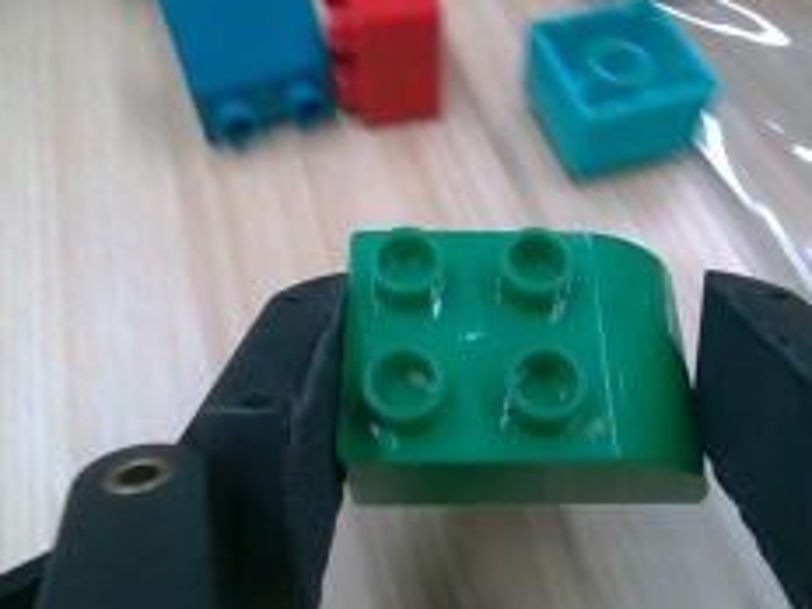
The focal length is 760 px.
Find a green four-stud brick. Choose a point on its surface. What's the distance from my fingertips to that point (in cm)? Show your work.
Where the fingertips would meet: pixel (521, 321), depth ≈ 11.2 cm
Green four-stud brick: pixel (509, 348), depth ≈ 9.0 cm
Forward = object depth − fingertip depth = 9.0 − 11.2 = -2.2 cm
Right of the fingertips ≈ -0.3 cm
Down from the fingertips ≈ 0.2 cm
Straight-line distance = √(forward² + right² + down²) = √((-2.2)² + (-0.3)² + 0.2²) = 2.2 cm
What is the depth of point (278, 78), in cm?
16.9
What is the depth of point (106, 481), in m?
0.063
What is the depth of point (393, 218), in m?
0.167
